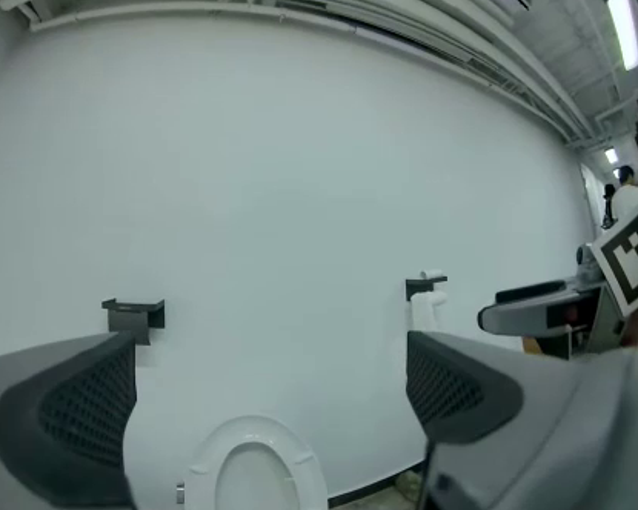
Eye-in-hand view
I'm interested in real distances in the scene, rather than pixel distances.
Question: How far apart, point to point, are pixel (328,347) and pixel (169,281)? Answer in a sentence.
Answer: The vector from pixel (328,347) to pixel (169,281) has a length of 61.2 cm.

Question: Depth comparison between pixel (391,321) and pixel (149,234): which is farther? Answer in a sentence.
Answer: Looking at pixel (391,321) and pixel (149,234), the one further back is pixel (391,321).

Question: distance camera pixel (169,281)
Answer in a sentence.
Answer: The camera's distance to pixel (169,281) comes out to 66.6 cm.

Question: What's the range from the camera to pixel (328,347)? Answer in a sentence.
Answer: Along the camera's viewing axis, pixel (328,347) is 85.6 cm out.

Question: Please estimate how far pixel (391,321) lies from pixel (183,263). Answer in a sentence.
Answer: The Euclidean distance from pixel (391,321) to pixel (183,263) measures 83.7 cm.

